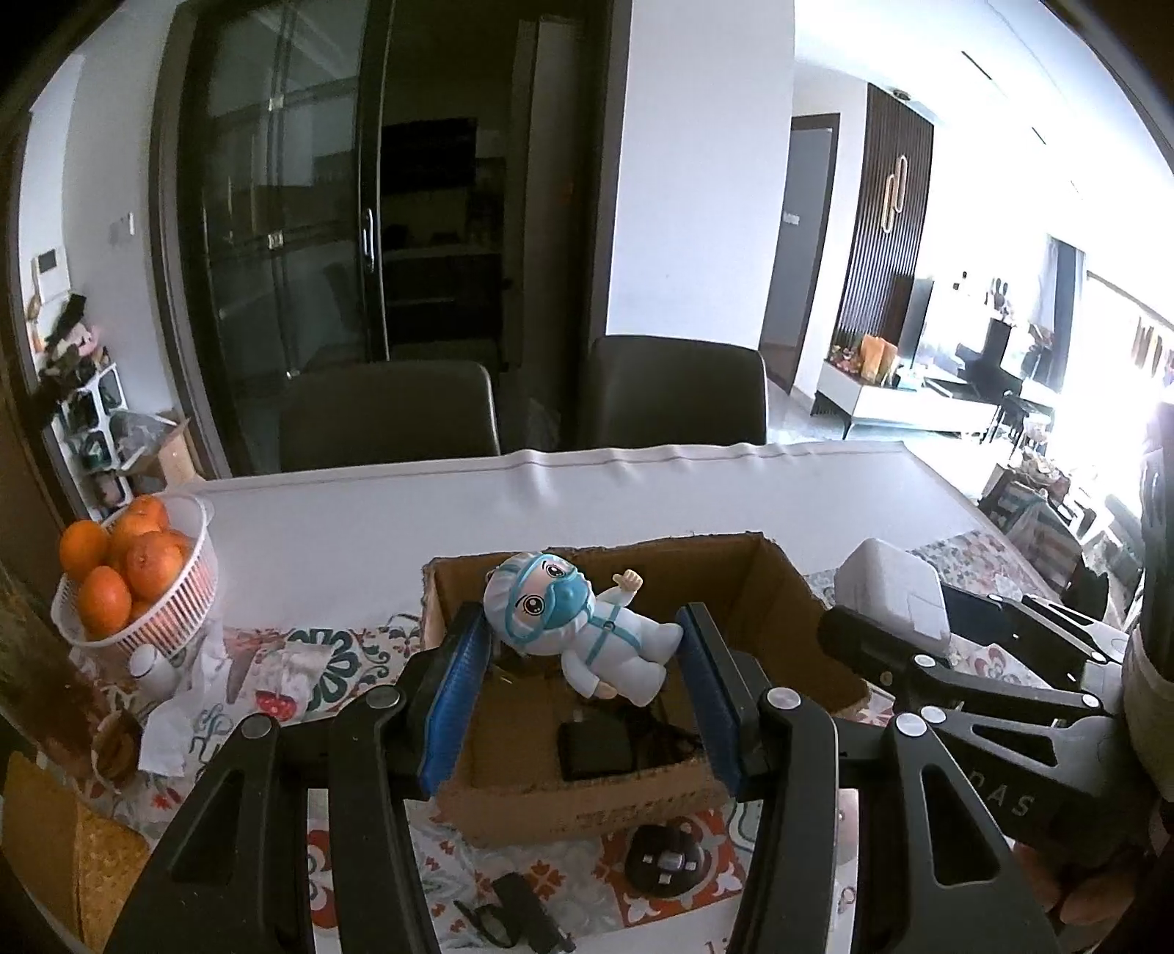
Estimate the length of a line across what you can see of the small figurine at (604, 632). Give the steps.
Actual size ~ 4.8 cm
Endpoints: (484, 609), (676, 647)
Size in the image = sqrt((676 - 484)**2 + (647 - 609)**2) = 196 px
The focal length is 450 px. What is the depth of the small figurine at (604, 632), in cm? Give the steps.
Depth = focal length * actual size / size in the image = 450 * 4.8 / 196 = 11.0 cm
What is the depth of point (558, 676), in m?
0.35
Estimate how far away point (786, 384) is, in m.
3.08
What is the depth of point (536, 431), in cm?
181.3
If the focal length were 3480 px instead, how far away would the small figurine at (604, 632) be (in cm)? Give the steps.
Depth = focal length * actual size / size in the image = 3480 * 4.8 / 196 = 85.2 cm
